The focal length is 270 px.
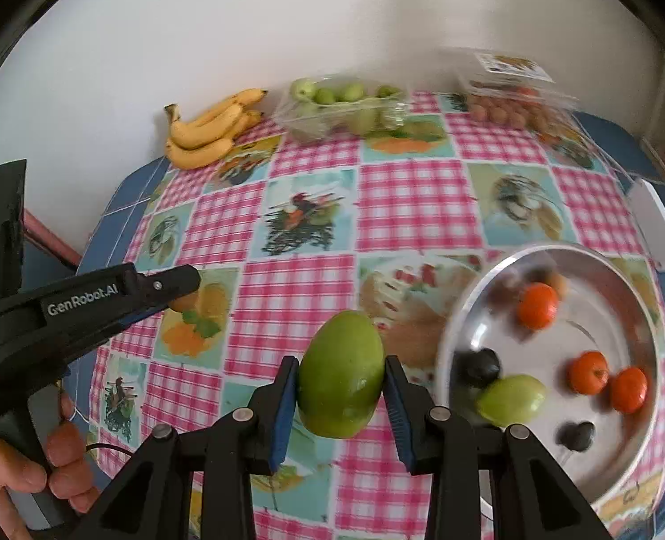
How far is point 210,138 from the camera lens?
1.278 ft

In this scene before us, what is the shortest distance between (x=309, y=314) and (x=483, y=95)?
1.077 ft

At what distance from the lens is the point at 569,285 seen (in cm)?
17.9

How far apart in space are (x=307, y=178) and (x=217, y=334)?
21.0 centimetres

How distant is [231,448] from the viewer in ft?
0.194

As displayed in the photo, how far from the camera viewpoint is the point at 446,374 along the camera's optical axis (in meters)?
0.159

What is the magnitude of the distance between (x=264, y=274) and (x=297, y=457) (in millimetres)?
178

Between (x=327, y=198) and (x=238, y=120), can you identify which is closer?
(x=327, y=198)

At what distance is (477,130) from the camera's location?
0.300 m

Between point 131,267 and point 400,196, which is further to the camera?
point 400,196

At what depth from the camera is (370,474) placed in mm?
163

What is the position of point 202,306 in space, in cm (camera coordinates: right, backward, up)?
(-14.6, -28.1, -3.8)

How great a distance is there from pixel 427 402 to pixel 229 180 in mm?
390

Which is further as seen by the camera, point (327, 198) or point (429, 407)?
point (327, 198)

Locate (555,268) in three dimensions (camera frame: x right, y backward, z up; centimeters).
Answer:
(19.5, -18.1, 0.6)

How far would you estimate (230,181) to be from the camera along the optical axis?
372mm

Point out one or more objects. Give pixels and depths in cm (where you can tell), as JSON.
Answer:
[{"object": "silver bowl", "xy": [614, 273]}, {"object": "green mango", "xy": [341, 373], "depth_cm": 9.9}, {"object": "white power strip", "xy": [658, 223]}]

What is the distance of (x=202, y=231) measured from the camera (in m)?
0.341
